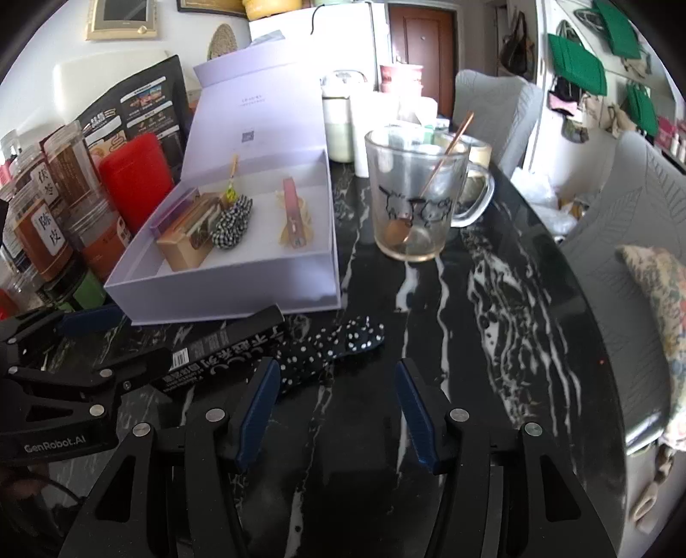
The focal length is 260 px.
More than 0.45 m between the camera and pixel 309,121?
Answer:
no
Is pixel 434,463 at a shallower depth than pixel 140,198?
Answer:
yes
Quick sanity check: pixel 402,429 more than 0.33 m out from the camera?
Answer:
no
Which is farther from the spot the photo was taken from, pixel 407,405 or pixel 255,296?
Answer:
pixel 255,296
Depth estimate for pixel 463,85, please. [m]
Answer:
approx. 0.557 m
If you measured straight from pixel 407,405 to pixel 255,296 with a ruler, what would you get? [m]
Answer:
approx. 0.141 m
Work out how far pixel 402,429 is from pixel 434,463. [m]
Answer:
approx. 0.091 m
